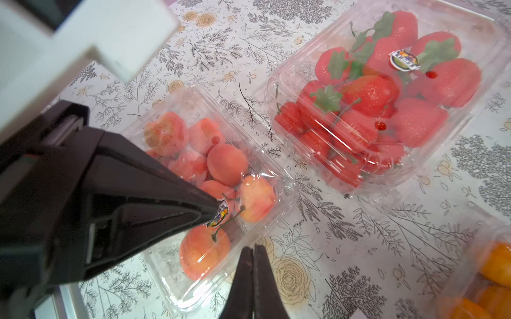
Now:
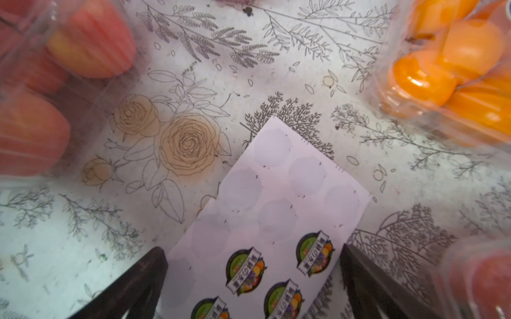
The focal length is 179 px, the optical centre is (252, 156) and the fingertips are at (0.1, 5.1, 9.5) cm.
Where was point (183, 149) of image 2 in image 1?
[285, 282]
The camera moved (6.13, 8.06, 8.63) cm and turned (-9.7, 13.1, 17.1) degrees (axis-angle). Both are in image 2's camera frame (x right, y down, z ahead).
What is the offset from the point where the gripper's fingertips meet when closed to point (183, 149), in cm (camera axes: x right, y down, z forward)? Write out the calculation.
Match in image 1: (285, 282)
Lens distortion: small
With the camera's turn undone = (285, 282) rotated by (9.7, -13.1, -17.1) degrees = (270, 231)
Disparity in x = 270 - 183 = 87 px
Pixels from centre = 270 - 252 = 18 px
Depth = (focal length * move right - pixels from centre * move ahead) / disparity = (179 * 6.13 - 18 * 8.63) / 87 = (1097.27 - 155.34) / 87 = 941.93 / 87 = 10.8 cm
Right of the camera = (x - centre x) * depth / focal length = (183 - 252) * 10.8 / 179 = -4.2 cm
Down from the camera = (y - centre y) * depth / focal length = (149 - 156) * 10.8 / 179 = -0.4 cm
From the fingertips = (right, down, depth) - fingertips = (-4.2, -0.4, 10.8) - (0.1, 5.1, 9.5) = (-4.3, -5.5, 1.3) cm
Would closing now pinch that exact spot? no
